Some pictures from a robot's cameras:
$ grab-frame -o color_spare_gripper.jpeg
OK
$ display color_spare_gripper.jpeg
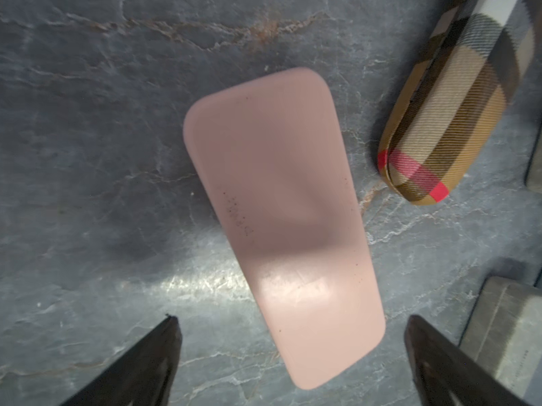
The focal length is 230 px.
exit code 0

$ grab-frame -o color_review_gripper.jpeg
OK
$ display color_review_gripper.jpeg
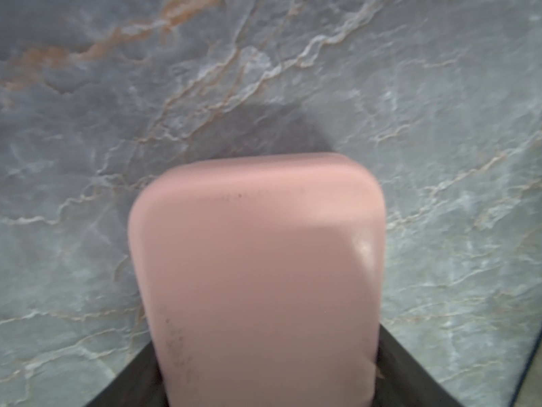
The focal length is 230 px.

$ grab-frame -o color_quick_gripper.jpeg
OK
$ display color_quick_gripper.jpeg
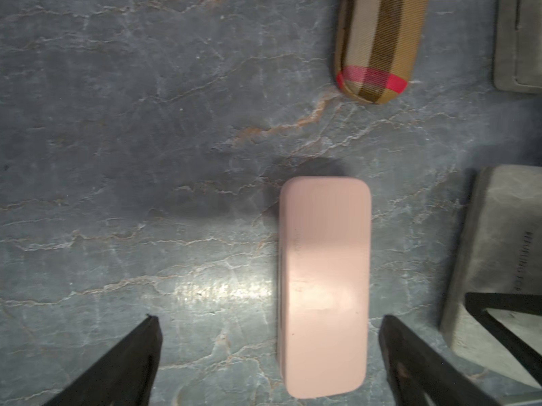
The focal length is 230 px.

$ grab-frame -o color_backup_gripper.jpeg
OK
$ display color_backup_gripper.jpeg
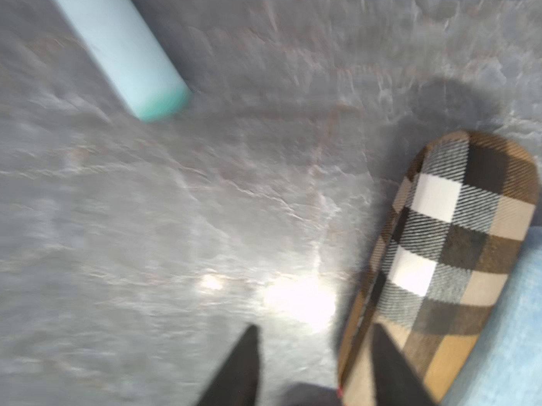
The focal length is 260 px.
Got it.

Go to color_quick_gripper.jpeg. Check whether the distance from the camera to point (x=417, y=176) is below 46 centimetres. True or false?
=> True.
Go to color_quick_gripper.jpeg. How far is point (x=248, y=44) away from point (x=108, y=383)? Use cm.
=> 20.3 centimetres.
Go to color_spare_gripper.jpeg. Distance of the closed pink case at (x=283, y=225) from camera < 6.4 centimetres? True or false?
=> False.
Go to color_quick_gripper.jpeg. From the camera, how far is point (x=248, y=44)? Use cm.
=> 17.8 centimetres.
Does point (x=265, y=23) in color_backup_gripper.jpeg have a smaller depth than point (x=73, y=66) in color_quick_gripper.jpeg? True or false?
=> True.
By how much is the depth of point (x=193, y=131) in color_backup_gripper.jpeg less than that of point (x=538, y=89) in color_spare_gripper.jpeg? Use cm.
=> 3.6 centimetres.
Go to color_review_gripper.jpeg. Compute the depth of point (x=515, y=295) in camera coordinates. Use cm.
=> 11.3 centimetres.
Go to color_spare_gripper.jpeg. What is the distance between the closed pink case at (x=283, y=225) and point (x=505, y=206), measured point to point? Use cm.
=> 22.8 centimetres.
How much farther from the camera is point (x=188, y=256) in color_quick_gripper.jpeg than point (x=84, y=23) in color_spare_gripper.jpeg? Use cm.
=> 8.4 centimetres.
